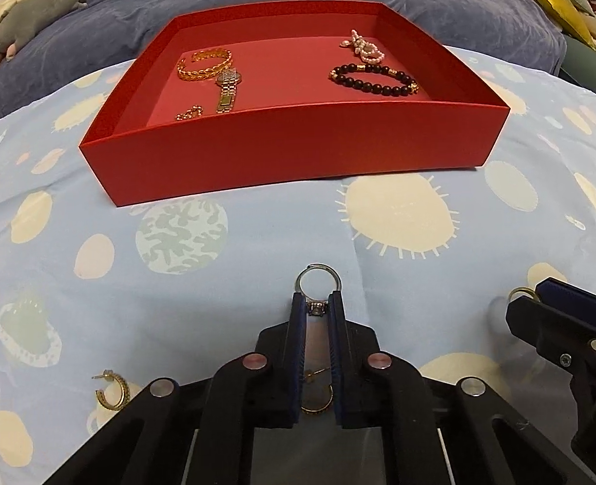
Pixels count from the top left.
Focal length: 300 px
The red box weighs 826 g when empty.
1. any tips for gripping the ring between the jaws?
Close gently on the band or setting and avoid squeezing hard enough to bend it.
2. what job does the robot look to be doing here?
sorting jewelry into a box
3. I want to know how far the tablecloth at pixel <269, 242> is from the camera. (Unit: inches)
5.8
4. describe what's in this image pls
A black two-finger gripper is at a silver-colored ring on a light blue patterned cloth, with small gold hoops nearby and a red open box holding bracelets and a watch behind it.
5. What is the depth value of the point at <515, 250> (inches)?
5.6
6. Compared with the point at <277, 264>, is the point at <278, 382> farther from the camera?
No.
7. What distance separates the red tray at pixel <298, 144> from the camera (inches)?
5.7
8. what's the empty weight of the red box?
826 g
